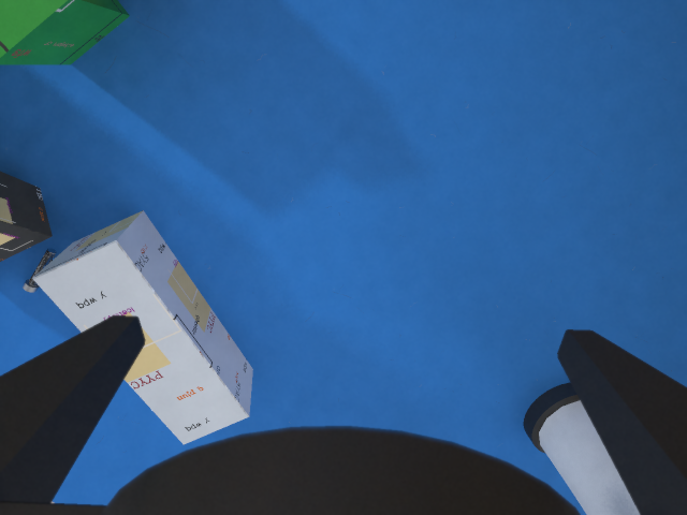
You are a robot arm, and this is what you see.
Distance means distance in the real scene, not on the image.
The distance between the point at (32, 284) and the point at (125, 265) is 11 cm.
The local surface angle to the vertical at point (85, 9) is 0 deg.
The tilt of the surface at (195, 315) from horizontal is 90 deg.
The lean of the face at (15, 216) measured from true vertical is 0 deg.
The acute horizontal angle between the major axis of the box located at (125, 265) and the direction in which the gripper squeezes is 67 deg.
